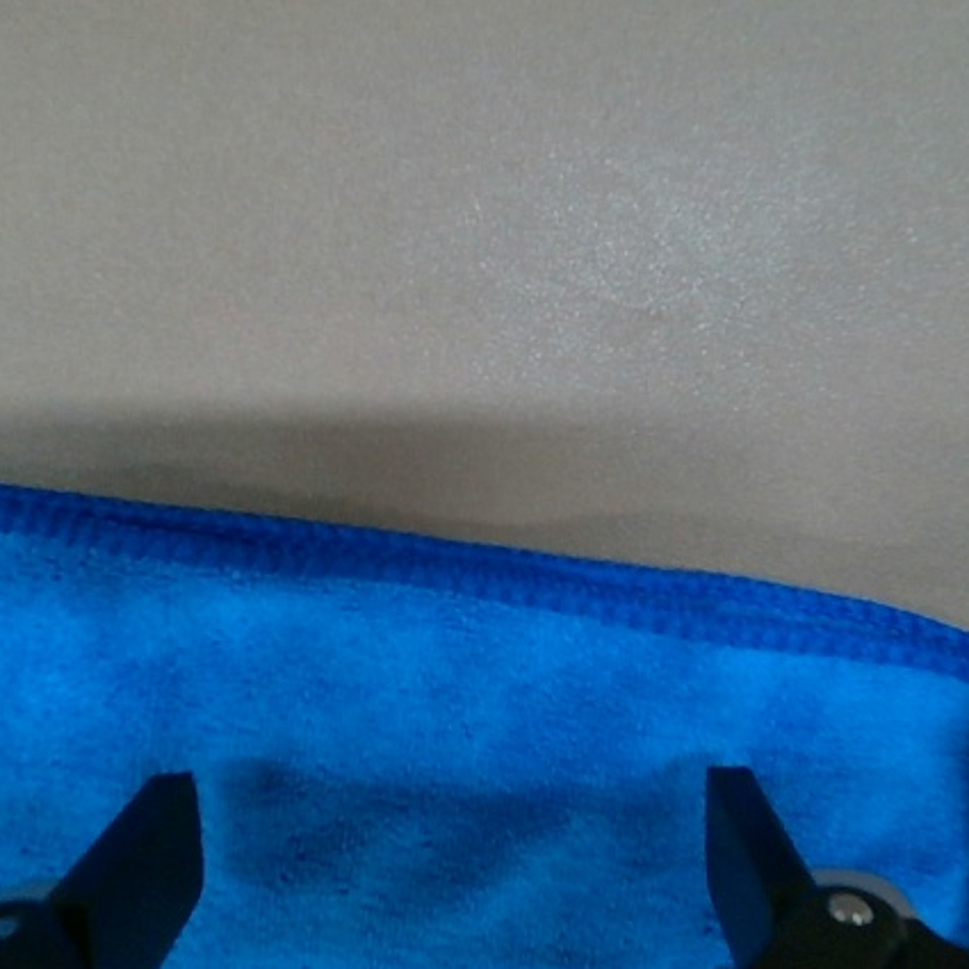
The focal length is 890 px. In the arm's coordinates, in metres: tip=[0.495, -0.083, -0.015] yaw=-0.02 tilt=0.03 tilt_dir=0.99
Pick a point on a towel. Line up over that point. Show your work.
Towel: at (461, 717)
Going straight down, the gripper lands at: (453, 789)
Error right in the picture ≈ 0.002 m
Error up in the picture ≈ 0.019 m
Picture right, in the arm's axes = (cos(yaw), sin(yaw)) = (cos(-0.02), sin(-0.02)) = (1.000, -0.020)
Picture up, in the arm's axes = (-sin(yaw), cos(yaw)) = (0.020, 1.000)
Move = error right × picture right + error up × picture up = 0.002 × (1.000, -0.020) + 0.019 × (0.020, 1.000) = (0.002, 0.019) m
New position = tip + move = (0.495, -0.083) + (0.002, 0.019) = (0.497, -0.064) m
Length of the move = √(0.002² + 0.019²) = 0.019 m
Already lined up (within 0.02 m)? 0.019 < 0.02, so yes
